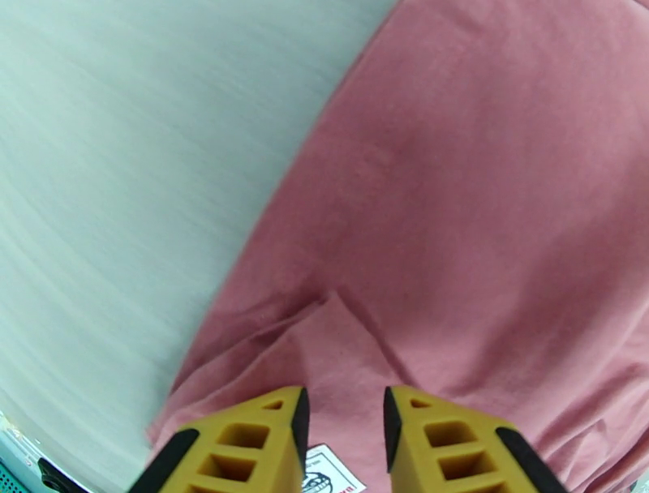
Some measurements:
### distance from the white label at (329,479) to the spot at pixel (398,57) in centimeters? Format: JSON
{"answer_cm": 16.0}

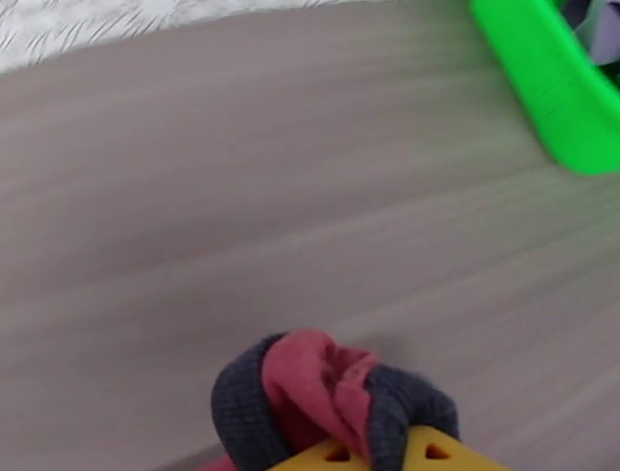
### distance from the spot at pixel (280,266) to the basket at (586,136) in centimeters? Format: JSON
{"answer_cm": 20.9}

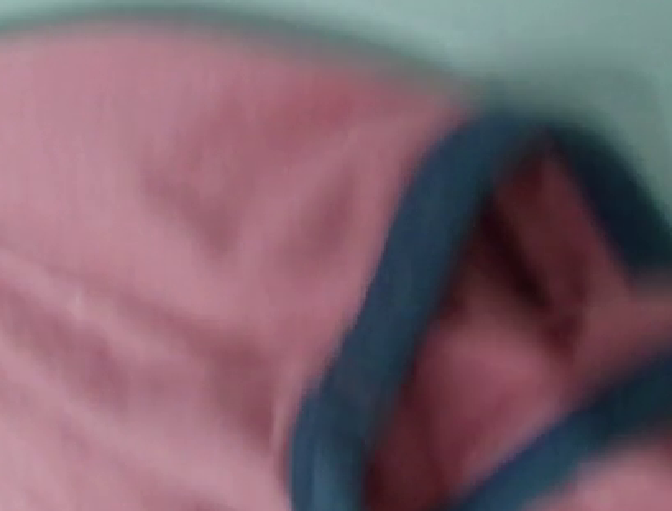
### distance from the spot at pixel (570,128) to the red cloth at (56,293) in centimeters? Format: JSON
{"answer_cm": 14.5}

